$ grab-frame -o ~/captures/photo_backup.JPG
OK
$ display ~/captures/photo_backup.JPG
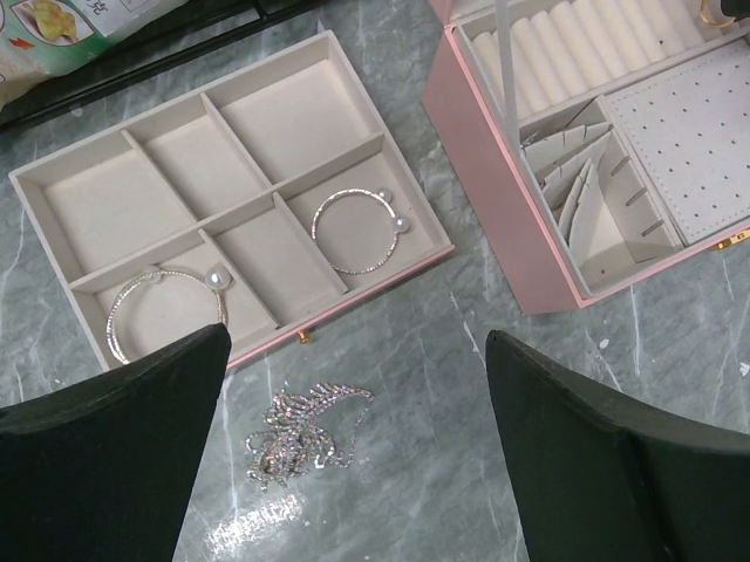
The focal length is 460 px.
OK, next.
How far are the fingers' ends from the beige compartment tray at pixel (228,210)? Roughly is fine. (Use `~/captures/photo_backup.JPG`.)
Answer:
Approx. 17 centimetres
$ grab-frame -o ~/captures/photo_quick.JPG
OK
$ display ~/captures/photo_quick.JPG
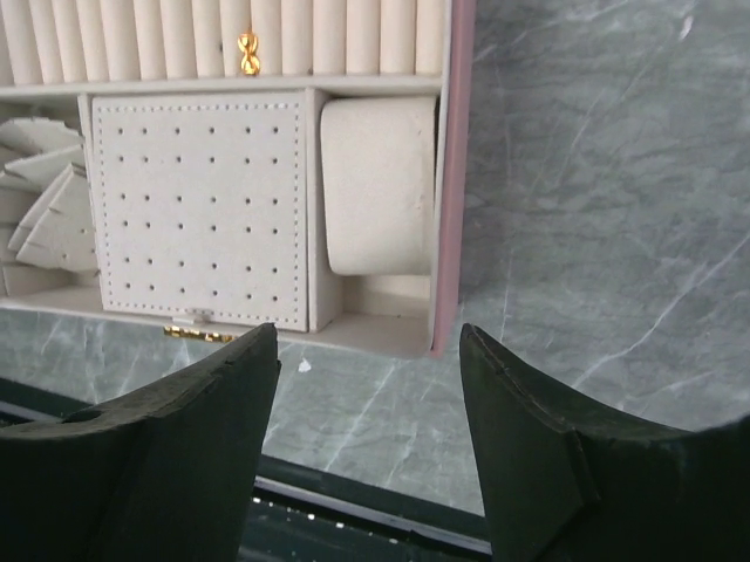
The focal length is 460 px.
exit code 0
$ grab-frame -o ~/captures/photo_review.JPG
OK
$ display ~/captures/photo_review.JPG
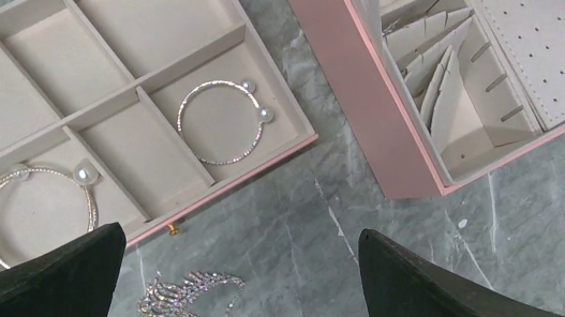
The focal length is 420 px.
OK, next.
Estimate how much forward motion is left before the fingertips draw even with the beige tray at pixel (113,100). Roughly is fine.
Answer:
Approx. 13 centimetres
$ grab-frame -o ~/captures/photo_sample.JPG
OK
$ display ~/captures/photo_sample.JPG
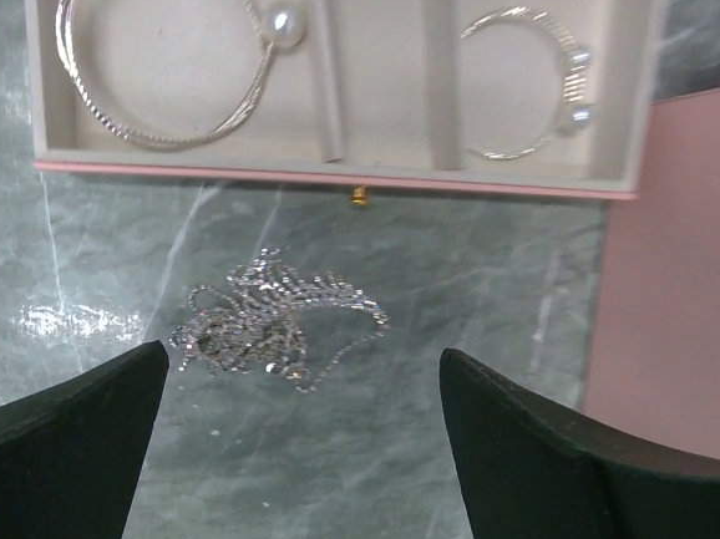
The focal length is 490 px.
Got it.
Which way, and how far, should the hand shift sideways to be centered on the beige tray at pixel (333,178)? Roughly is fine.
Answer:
Right 1 centimetre
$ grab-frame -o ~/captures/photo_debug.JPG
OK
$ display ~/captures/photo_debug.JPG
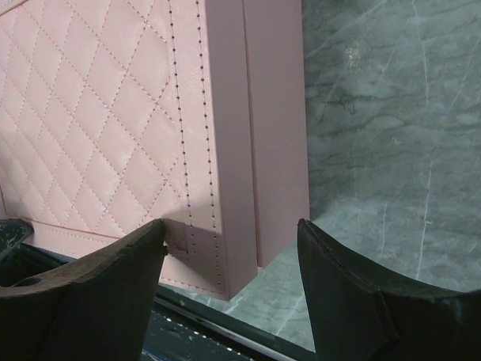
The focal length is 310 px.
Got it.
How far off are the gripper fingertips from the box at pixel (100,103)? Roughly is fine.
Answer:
Approx. 9 centimetres
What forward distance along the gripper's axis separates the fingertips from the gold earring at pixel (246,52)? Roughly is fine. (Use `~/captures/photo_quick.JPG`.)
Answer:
Approx. 11 centimetres
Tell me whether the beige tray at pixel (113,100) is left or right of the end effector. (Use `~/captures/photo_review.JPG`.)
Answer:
Left
